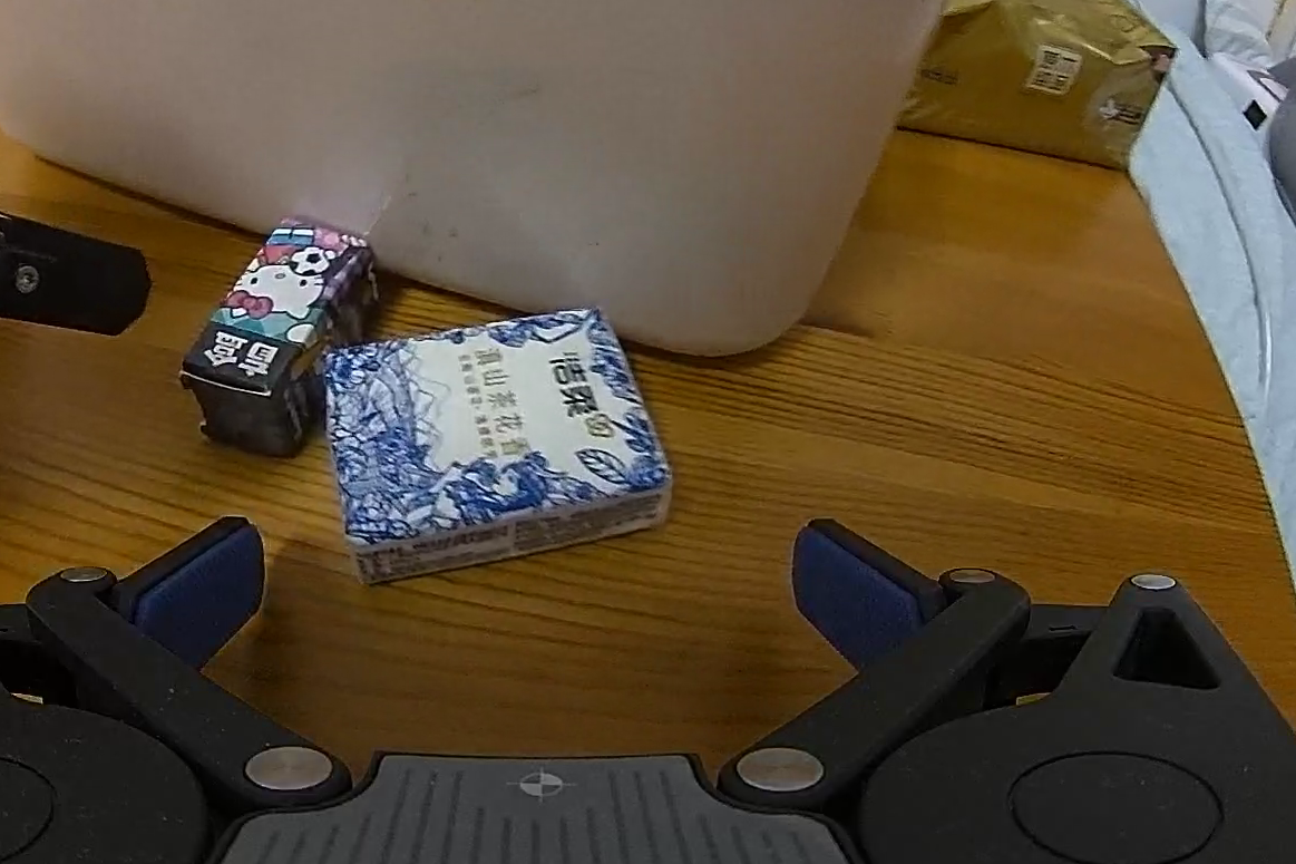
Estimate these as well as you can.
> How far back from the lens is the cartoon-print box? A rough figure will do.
7 inches
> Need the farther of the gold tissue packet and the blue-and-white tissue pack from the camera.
the gold tissue packet
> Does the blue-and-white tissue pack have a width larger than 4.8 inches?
no
